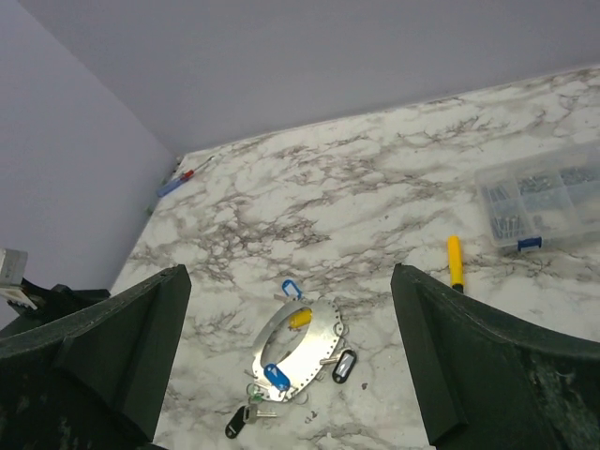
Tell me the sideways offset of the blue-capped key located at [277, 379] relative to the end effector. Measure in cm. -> Left 3.0 centimetres.
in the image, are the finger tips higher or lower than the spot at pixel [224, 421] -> Higher.
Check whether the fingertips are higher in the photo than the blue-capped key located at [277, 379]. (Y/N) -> Y.
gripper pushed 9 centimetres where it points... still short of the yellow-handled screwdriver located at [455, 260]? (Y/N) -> Y.
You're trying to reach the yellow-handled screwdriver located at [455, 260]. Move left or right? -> Right.
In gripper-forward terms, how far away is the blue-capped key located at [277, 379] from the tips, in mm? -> 95 millimetres.
